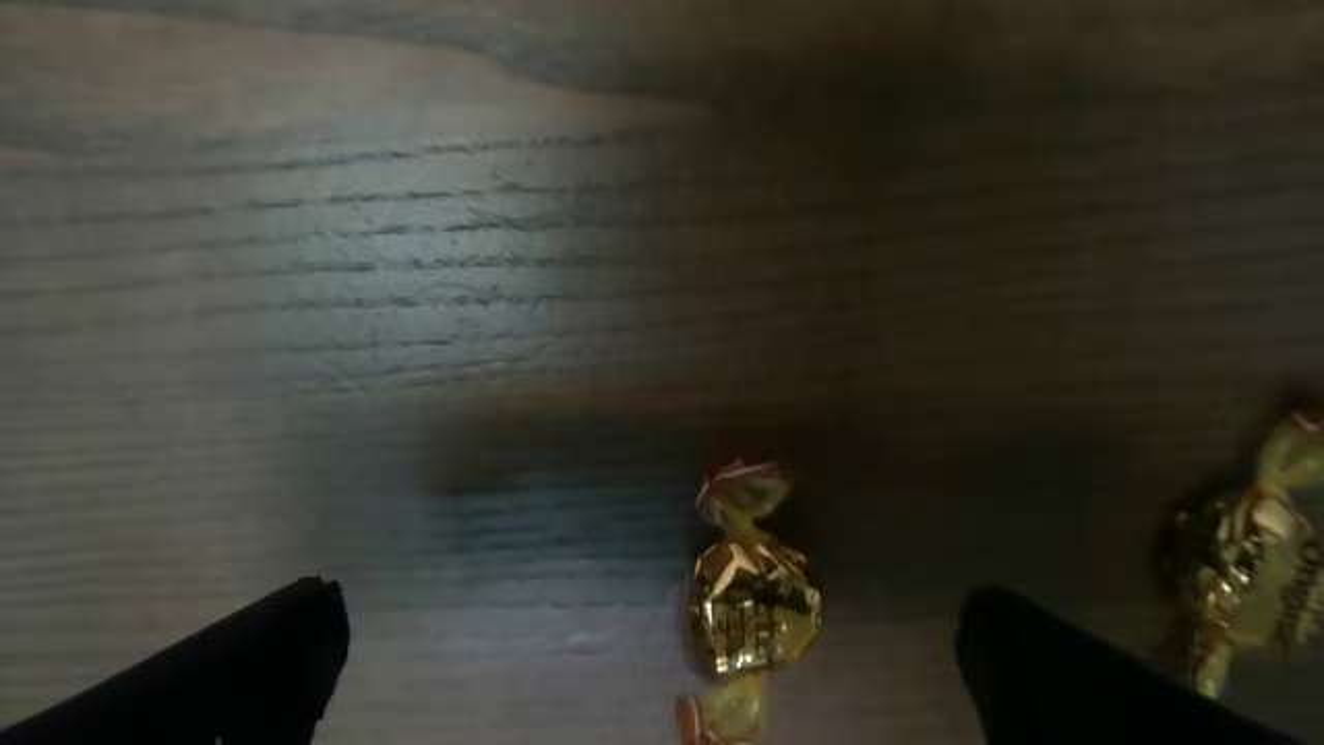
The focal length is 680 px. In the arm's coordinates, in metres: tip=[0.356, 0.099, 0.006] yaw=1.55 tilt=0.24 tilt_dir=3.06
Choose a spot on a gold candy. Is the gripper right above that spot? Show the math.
Gold candy: pixel (749, 590)
Spot straight below the gripper: (660, 522)
Offset right in the image: about 0.014 m
Offset up in the image: about -0.005 m
Image right, in the arm's axes = (cos(yaw), sin(yaw)) = (cos(1.55), sin(1.55)) = (0.021, 1.000)
Image up, in the arm's axes = (-sin(yaw), cos(yaw)) = (-1.000, 0.021)
Move = offset right * image right + offset up * image up = 0.014 * (0.021, 1.000) + (-0.005) * (-1.000, 0.021) = (0.005, 0.014) m
Goal = tip + move = (0.356, 0.099) + (0.005, 0.014) = (0.361, 0.113) m
Length of the move = sqrt(0.005^2 + 0.014^2) = 0.015 m
Lined up (within 0.02 m)? 0.015 < 0.02, so yes
